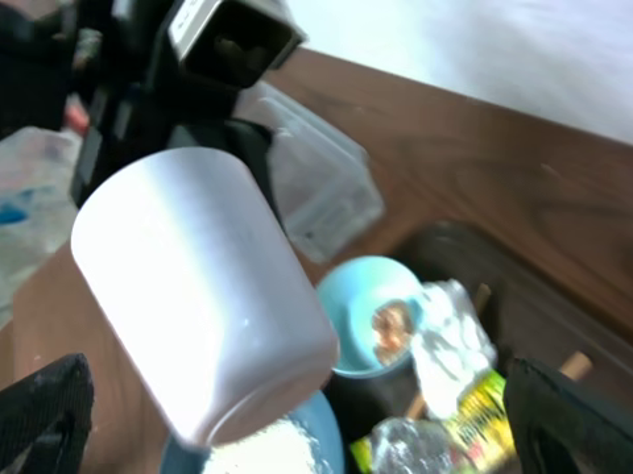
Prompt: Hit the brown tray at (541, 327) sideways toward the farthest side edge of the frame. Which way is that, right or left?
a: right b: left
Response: b

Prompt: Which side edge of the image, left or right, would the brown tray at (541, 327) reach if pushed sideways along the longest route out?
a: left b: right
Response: a

